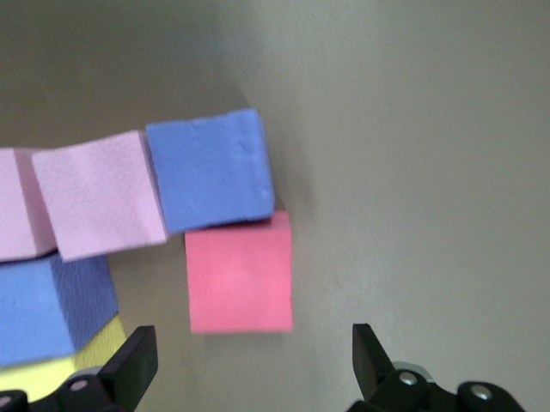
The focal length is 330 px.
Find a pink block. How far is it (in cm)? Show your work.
Pixel: (239, 263)
Endpoints: (237, 224), (239, 331)
Apparent size = sqrt((239 - 237)**2 + (331 - 224)**2) = 107 px
Physical size ~ 6.0 cm
Depth = focal length * physical size / apparent size = 330 * 6.0 / 107 = 18.5 cm
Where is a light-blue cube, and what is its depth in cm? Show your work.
Pixel: (210, 160)
Endpoints: (203, 119), (220, 223)
Apparent size = sqrt((220 - 203)**2 + (223 - 119)**2) = 105 px
Physical size ~ 5.7 cm
Depth = focal length * physical size / apparent size = 330 * 5.7 / 105 = 17.9 cm
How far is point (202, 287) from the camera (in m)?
0.18
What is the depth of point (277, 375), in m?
0.26
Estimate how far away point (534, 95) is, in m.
0.23
